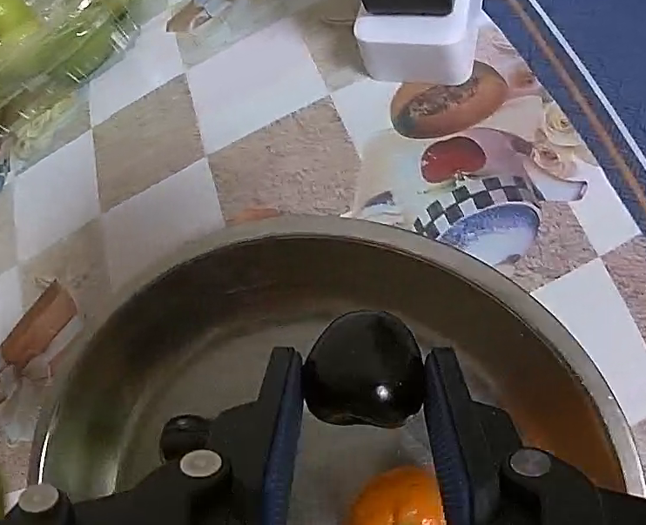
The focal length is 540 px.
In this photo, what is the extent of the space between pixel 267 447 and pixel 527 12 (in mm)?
224

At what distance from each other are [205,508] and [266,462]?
1.4 cm

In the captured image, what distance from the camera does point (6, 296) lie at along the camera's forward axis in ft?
0.884

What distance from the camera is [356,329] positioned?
0.118 metres

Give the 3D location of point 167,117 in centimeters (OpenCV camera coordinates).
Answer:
(-8.3, -7.5, 26.7)

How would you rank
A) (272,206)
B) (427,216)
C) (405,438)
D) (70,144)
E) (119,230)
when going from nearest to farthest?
(405,438) → (427,216) → (272,206) → (119,230) → (70,144)

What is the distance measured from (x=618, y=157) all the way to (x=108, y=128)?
10.23 inches

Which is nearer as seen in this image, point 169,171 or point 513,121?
point 513,121

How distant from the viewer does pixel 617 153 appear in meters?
0.188

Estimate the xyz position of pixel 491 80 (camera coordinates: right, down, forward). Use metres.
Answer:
(0.073, -0.079, 0.215)

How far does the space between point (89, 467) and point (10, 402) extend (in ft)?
0.267

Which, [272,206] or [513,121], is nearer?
[513,121]

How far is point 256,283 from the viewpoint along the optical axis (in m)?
0.203

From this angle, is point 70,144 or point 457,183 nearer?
point 457,183

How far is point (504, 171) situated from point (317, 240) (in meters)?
0.080

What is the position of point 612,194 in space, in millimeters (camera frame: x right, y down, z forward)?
(111, -25, 183)

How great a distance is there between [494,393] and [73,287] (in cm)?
20.6

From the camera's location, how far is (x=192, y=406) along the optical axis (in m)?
0.212

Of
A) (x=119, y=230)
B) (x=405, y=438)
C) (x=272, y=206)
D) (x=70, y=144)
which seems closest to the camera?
(x=405, y=438)

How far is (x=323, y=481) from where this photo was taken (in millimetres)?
189

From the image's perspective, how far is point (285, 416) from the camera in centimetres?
9.9

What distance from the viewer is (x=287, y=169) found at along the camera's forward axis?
234 mm

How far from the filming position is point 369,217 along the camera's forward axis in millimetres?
213
